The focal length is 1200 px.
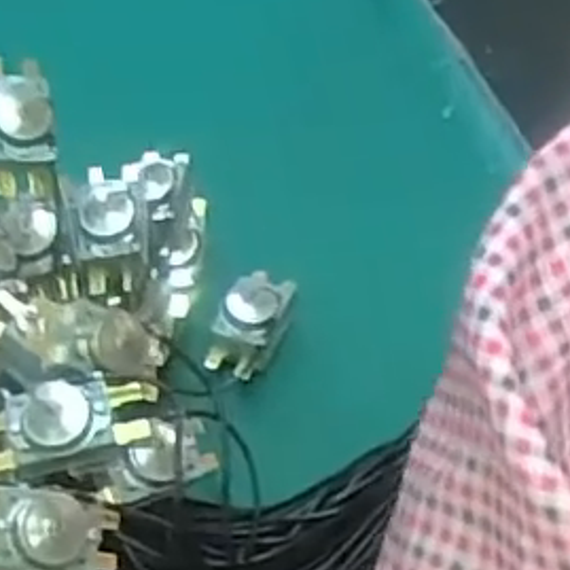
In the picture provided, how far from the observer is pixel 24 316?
46.7cm

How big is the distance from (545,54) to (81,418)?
4.647 feet

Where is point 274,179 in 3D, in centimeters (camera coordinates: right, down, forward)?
(-0.7, -6.9, 78.3)

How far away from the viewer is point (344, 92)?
736 mm

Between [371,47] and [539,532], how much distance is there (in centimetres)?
43.4

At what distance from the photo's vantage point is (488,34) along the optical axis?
167.3 centimetres

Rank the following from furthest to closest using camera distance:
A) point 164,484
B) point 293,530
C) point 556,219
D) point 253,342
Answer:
point 253,342
point 293,530
point 164,484
point 556,219

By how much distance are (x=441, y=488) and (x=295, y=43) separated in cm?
43.3

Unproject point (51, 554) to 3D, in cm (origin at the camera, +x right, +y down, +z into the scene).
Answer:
(-7.7, 8.9, 38.8)

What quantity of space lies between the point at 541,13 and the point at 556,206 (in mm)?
1441

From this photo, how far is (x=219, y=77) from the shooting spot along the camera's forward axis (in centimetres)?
78.9

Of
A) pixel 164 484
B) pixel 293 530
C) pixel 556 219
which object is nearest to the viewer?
pixel 556 219

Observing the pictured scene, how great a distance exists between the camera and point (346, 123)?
0.746 meters

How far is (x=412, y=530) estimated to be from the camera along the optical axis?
38.6 cm

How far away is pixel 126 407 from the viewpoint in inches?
17.24

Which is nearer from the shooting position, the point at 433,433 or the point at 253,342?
the point at 433,433

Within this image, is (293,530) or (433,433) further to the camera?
(293,530)

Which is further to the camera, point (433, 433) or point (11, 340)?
point (11, 340)

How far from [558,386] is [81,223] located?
234 millimetres

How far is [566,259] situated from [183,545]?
0.198 meters

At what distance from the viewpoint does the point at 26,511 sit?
393 millimetres

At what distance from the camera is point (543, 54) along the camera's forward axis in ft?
5.640

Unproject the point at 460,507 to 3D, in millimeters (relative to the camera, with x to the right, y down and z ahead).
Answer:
(55, 69, 368)
